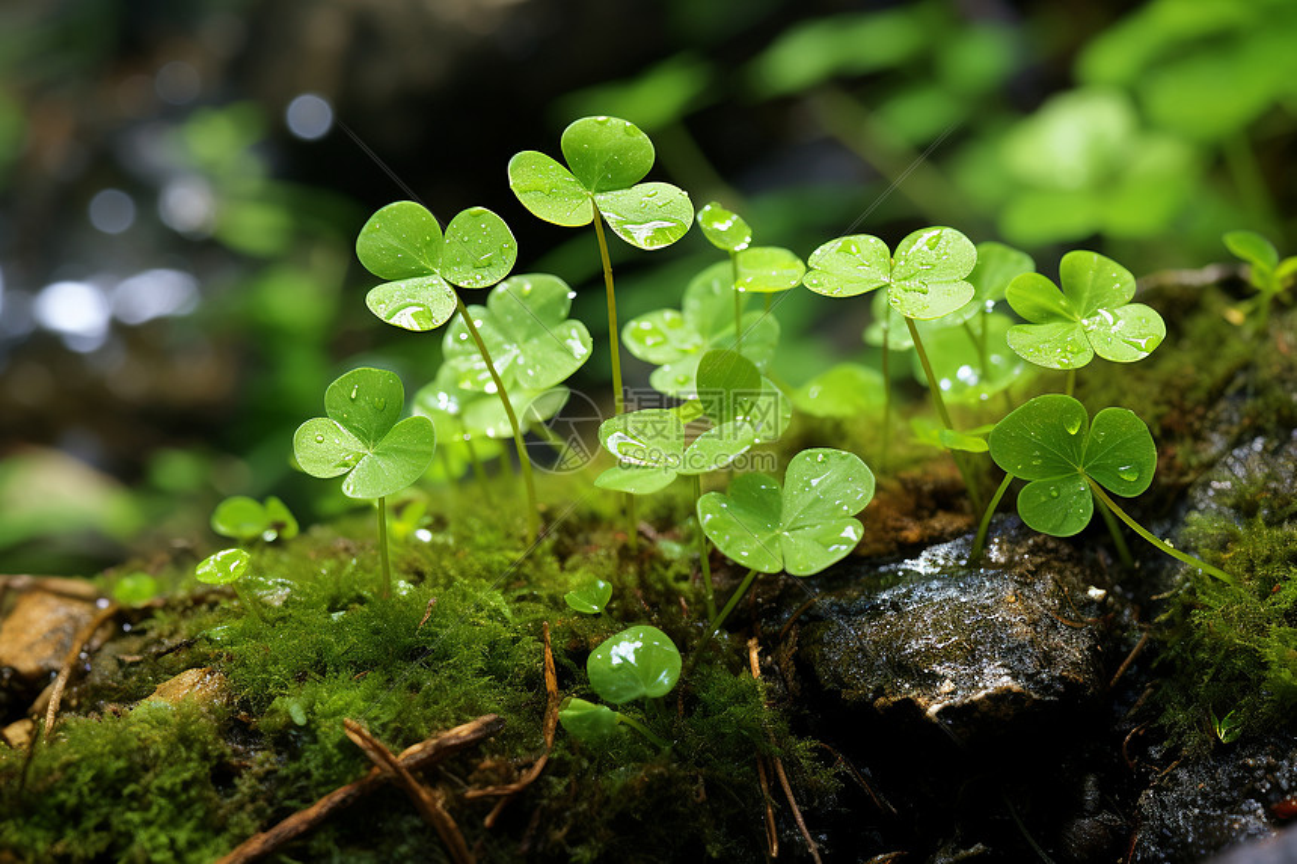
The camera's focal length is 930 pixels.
* **camera depth of the clover plant at (x=438, y=279) (cm):** 13.2
* **the green clover leaf at (x=604, y=184) depth estimate (cm):** 13.1
* **the clover stem at (x=616, y=356)/the small twig at (x=364, y=787) closer to camera:** small twig
* **nearer of pixel (x=798, y=697) and pixel (x=994, y=377):** pixel (x=798, y=697)
* **depth reading for the wet rock at (x=959, y=637) (cm):** 12.8
* **3D dist the green clover leaf at (x=604, y=184) to the wet rock at (x=959, y=637) (cm):** 8.0
* **pixel (x=359, y=404) depth value (cm):** 12.9
